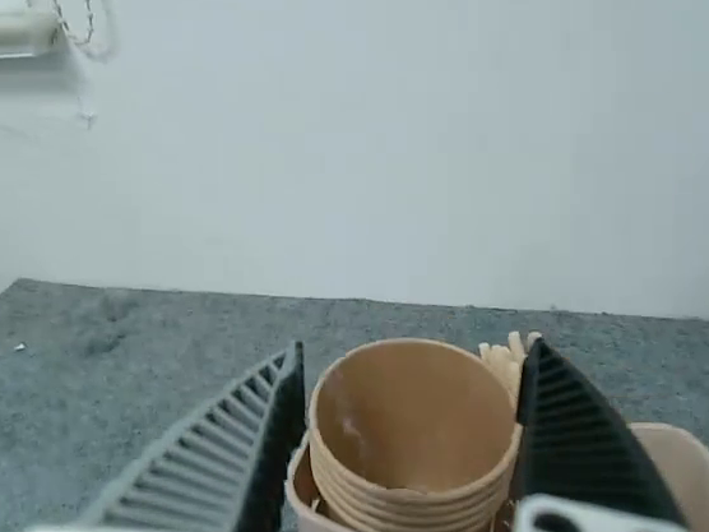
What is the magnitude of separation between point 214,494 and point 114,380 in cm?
47.1

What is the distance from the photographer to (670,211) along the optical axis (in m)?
0.523

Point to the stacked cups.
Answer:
(404, 439)

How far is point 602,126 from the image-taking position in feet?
1.641

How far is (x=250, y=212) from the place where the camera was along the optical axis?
612 mm

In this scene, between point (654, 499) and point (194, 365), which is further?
point (194, 365)

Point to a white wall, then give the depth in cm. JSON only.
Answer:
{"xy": [404, 116], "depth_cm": 53.0}

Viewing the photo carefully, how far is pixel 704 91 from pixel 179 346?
51.1 centimetres

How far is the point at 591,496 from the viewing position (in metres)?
0.081

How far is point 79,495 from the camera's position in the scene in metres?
0.415

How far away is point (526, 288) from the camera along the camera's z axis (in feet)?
1.925

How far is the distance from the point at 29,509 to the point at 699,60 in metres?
0.607

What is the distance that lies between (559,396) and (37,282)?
65.0 centimetres

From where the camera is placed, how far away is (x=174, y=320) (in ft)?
1.909

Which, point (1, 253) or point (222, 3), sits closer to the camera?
point (222, 3)

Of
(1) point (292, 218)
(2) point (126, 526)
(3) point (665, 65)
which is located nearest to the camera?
(2) point (126, 526)

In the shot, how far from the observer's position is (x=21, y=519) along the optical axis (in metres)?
0.398

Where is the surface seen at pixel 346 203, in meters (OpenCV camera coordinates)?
(-0.008, -0.064, 0.583)

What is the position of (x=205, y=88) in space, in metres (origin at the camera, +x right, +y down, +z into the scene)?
(-0.143, -0.171, 0.556)
